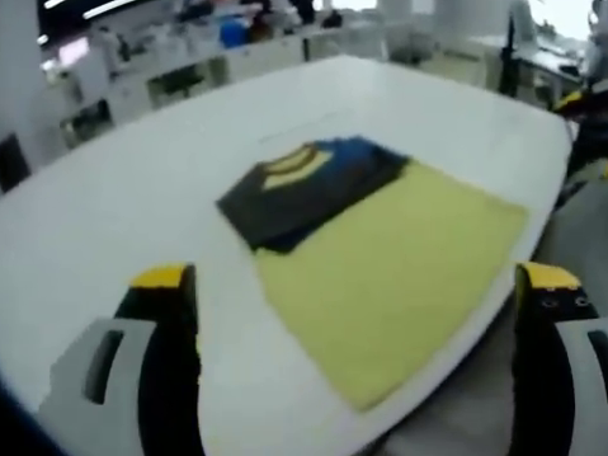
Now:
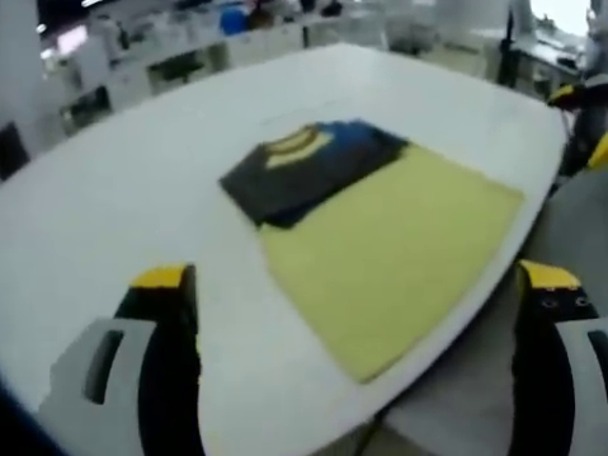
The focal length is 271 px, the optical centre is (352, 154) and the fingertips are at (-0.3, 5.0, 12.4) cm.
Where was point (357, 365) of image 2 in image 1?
[356, 393]
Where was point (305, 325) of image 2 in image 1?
[302, 352]
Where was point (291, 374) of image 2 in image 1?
[288, 400]
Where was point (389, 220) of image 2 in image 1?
[389, 243]
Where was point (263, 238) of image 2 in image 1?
[259, 262]
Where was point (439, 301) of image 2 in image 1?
[441, 326]
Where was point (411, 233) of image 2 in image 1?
[412, 256]
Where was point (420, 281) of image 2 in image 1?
[422, 306]
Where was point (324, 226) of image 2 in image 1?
[323, 250]
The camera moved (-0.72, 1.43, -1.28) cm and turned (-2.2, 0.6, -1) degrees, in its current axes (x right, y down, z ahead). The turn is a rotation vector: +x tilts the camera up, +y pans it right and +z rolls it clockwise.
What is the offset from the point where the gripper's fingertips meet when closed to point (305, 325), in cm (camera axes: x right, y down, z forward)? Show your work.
In image 1: (302, 352)
Lens distortion: too large to triangulate
Depth by eye: about 24.1 cm
Right of the camera: about -5.0 cm
Down from the camera: about 18.0 cm
Offset = (right, down, depth) - fingertips = (-5.0, 18.0, 24.1) - (-0.3, 5.0, 12.4) = (-4.7, 13.0, 11.7) cm
Between the fingers? no
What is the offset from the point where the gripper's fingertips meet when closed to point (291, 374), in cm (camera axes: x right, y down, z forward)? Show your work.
In image 1: (288, 400)
Lens distortion: too large to triangulate
Depth by eye: about 19.4 cm
Right of the camera: about -6.0 cm
Down from the camera: about 21.3 cm
Offset = (right, down, depth) - fingertips = (-6.0, 21.3, 19.4) - (-0.3, 5.0, 12.4) = (-5.7, 16.3, 7.0) cm
Between the fingers? no
